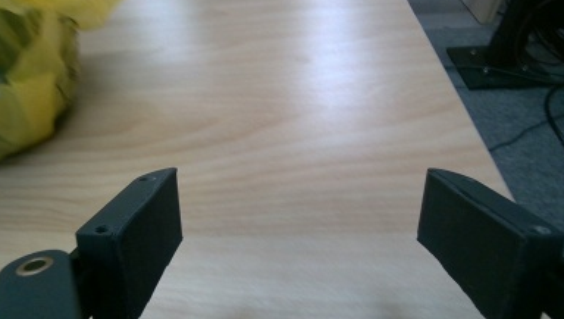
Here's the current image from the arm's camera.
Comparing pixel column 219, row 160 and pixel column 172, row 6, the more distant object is pixel column 172, row 6.
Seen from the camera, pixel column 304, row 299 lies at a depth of 0.127 m.
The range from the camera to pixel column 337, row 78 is 0.230 m.
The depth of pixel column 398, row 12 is 0.290 m.
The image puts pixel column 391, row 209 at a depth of 0.153 m.
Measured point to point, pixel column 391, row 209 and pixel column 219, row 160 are 0.097 m apart.
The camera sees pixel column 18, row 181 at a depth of 0.188 m.
